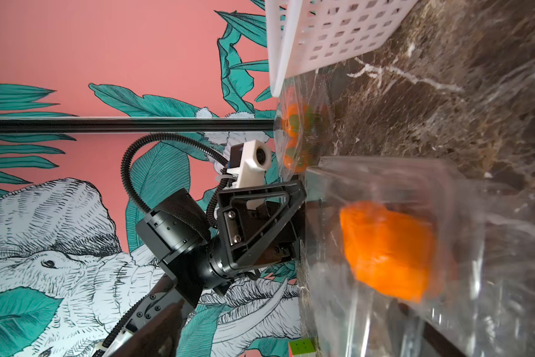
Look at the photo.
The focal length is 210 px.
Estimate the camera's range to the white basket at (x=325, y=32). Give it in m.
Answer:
About 0.148 m.
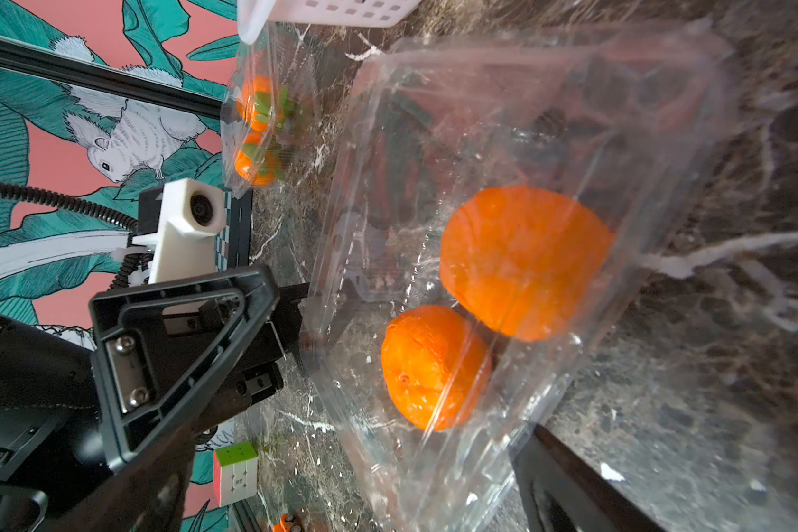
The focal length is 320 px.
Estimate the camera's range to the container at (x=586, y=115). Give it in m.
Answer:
About 0.134 m.
